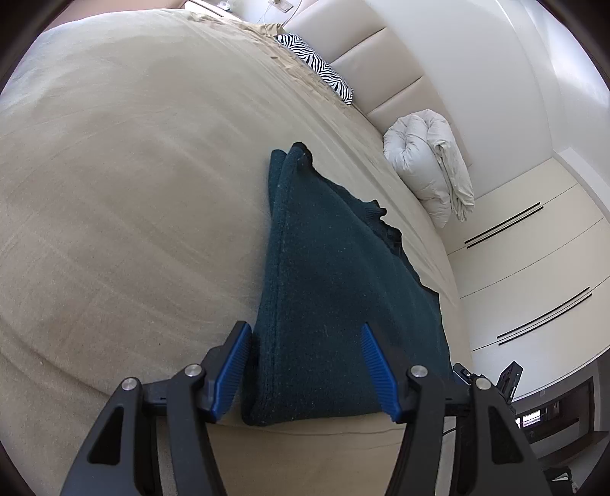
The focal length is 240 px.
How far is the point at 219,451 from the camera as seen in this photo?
8.4 centimetres

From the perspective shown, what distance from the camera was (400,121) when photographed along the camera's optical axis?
1.338 metres

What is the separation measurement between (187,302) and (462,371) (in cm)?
53.8

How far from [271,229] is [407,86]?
1.788 metres

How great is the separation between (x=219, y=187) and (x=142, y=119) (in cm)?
9.0

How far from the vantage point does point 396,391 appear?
66 mm

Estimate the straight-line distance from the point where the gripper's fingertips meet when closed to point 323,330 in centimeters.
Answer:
3.8

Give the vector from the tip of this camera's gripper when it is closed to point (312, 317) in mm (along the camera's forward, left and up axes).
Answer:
(31, -6, -4)

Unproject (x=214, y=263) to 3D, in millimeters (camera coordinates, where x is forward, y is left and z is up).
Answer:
(132, 54, 0)

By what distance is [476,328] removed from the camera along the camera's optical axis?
1525 mm

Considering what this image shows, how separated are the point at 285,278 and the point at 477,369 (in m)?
2.013

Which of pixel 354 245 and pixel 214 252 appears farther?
pixel 354 245

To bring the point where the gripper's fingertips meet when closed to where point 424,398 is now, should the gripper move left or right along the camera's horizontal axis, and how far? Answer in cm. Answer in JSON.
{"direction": "right", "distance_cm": 3.9}

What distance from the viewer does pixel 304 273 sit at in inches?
6.73

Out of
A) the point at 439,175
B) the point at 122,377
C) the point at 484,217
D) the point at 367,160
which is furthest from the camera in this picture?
the point at 484,217

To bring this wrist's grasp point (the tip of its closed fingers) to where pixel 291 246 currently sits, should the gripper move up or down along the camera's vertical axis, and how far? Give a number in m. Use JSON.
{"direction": "up", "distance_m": 0.047}

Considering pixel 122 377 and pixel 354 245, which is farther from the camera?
pixel 354 245

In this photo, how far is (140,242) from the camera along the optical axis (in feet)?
0.322

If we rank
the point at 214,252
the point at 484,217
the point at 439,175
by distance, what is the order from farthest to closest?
the point at 484,217
the point at 439,175
the point at 214,252

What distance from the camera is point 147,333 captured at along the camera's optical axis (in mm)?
86

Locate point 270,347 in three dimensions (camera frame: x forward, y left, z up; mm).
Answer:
(124, 19, -48)

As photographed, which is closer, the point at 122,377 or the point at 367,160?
the point at 122,377

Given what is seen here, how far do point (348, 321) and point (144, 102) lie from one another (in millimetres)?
259

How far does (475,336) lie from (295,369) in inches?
80.96

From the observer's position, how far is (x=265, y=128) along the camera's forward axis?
25.8cm

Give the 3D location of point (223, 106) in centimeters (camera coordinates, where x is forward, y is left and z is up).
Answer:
(20.9, 9.2, 17.7)

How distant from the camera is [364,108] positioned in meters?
1.380
